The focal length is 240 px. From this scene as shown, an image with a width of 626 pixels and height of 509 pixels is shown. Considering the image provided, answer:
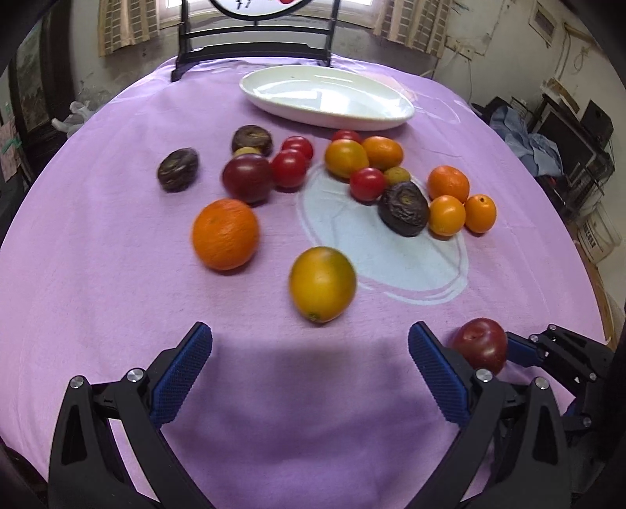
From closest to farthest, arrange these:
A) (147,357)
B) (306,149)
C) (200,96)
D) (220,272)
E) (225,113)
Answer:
1. (147,357)
2. (220,272)
3. (306,149)
4. (225,113)
5. (200,96)

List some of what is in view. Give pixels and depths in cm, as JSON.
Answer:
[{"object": "white oval plate", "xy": [327, 96], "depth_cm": 31.7}, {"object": "tablecloth", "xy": [117, 274], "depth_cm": 13.2}, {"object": "yellow-green citrus", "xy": [322, 284], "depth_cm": 11.8}]

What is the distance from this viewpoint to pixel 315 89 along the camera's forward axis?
0.33 metres

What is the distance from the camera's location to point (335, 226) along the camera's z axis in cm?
17.9

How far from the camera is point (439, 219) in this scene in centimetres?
17.7

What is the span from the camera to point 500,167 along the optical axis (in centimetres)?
30.7

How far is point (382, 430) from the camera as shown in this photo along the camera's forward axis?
4.11 inches

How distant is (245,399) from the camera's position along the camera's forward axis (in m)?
0.11

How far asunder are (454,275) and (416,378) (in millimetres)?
91

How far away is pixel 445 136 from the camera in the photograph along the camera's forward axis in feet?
1.05

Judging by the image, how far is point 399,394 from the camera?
11.7 centimetres

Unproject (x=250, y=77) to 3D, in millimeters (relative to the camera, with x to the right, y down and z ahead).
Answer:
(-90, -278, 287)

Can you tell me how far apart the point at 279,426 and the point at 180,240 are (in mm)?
137

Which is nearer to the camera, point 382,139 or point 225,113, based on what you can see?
point 382,139

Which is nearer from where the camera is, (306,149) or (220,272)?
(220,272)

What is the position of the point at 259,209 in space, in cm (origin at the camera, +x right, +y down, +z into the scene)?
(-3.8, -3.7, 17.9)

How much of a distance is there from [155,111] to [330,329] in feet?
1.23

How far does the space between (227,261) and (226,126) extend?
0.20 metres
